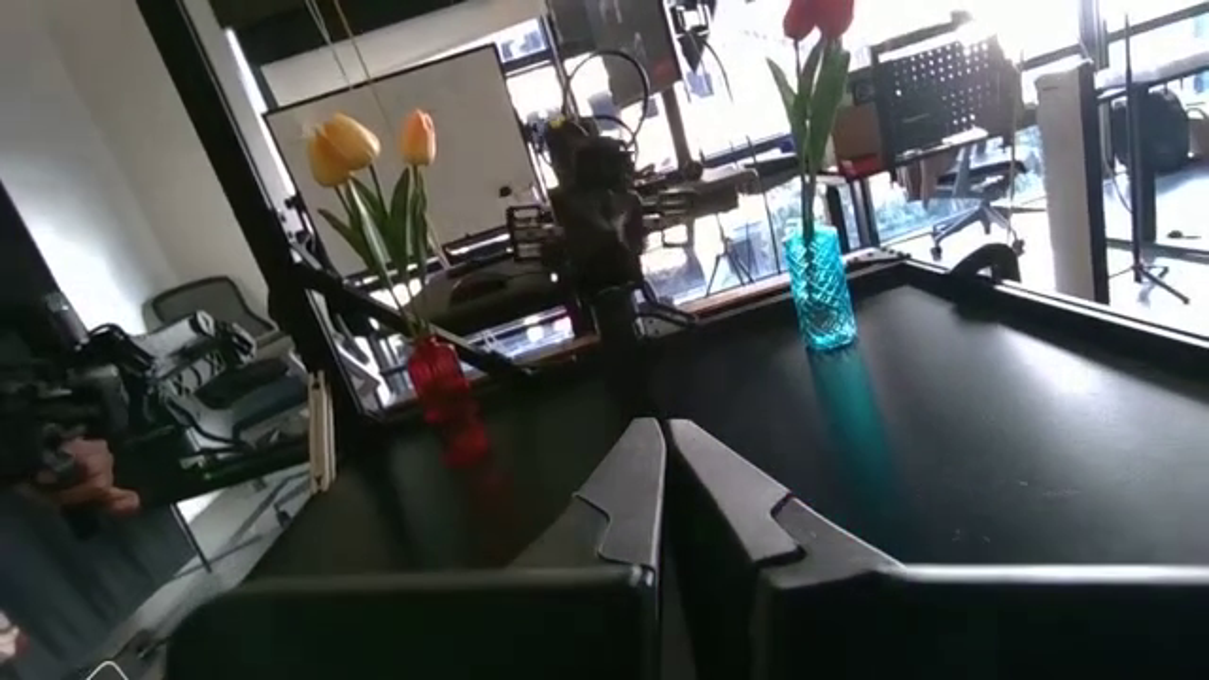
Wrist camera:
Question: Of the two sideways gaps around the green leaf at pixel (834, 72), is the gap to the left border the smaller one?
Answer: no

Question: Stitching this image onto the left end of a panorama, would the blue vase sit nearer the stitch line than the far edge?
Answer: yes

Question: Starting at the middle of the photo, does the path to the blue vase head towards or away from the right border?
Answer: towards

